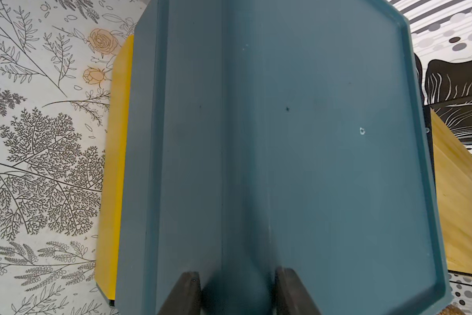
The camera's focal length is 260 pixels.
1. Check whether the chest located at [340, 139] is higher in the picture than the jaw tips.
yes
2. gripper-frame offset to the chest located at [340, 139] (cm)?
right 6.1 centimeters, then up 1.7 centimeters, then forward 6.8 centimeters
